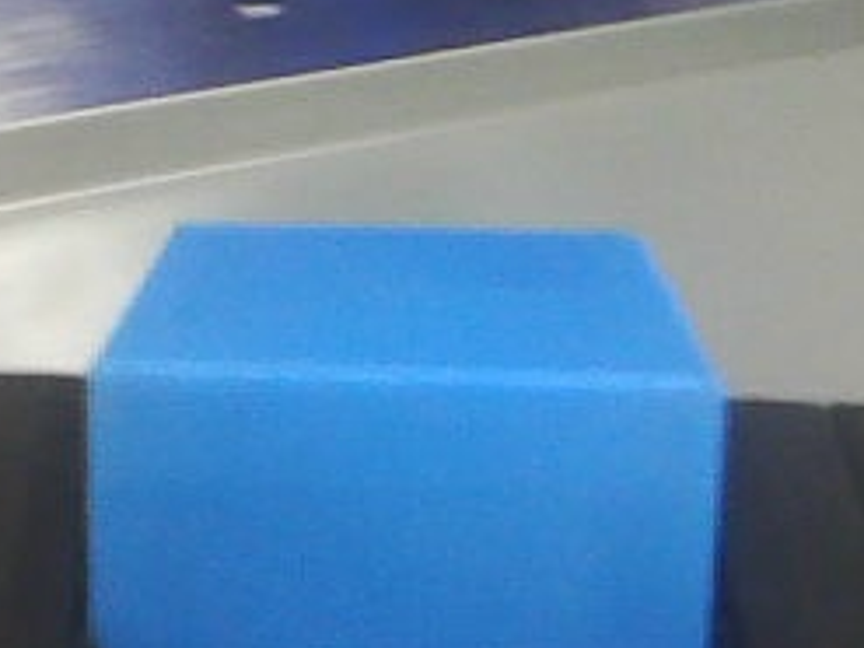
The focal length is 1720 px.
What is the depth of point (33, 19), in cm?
42.3
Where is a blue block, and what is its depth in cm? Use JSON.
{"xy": [400, 586], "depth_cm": 9.6}
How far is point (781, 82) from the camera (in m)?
0.443
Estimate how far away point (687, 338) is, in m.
0.101
